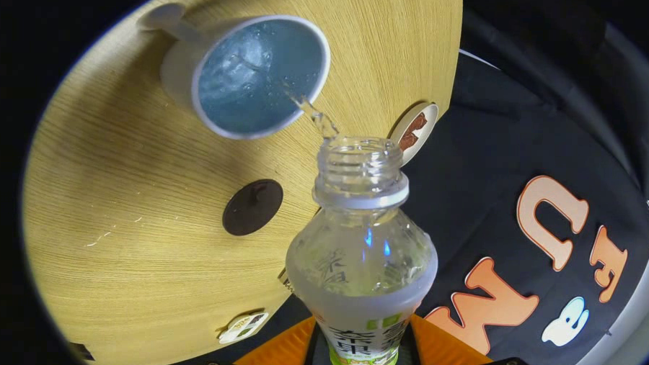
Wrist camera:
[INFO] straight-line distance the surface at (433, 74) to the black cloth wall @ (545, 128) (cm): 58.7
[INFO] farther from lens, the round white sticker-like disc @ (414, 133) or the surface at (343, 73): round white sticker-like disc @ (414, 133)
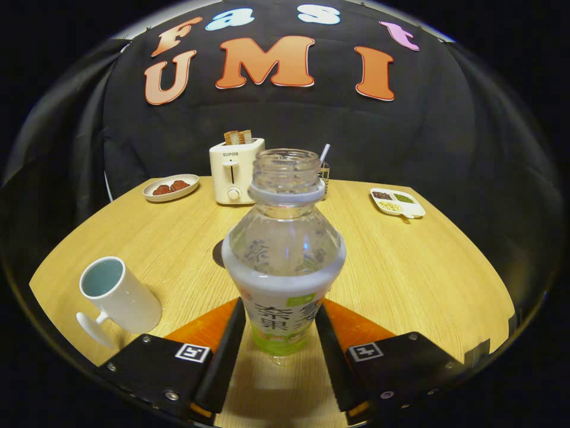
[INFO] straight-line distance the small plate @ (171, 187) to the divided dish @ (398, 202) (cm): 68.3
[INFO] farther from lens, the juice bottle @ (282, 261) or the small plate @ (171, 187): small plate
